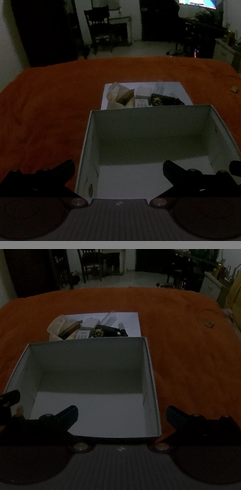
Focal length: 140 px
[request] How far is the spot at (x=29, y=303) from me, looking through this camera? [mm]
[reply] 855 mm.
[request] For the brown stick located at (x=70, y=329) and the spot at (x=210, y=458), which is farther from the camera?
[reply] The brown stick located at (x=70, y=329).
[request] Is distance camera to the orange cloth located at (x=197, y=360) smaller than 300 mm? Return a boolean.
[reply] False
